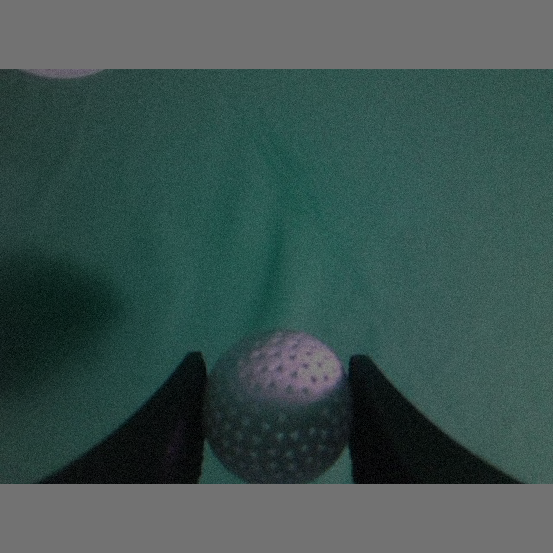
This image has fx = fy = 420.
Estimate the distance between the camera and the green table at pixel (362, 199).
0.271 m.
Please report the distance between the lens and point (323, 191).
0.272 m.
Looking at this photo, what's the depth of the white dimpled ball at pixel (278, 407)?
0.092 m.
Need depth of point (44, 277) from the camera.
0.253 m.
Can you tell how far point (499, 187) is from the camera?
0.274 m.
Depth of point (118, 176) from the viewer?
0.268 m.
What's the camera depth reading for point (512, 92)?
0.288 m.
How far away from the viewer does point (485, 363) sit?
0.251 m.
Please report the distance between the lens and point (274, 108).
0.283 m.
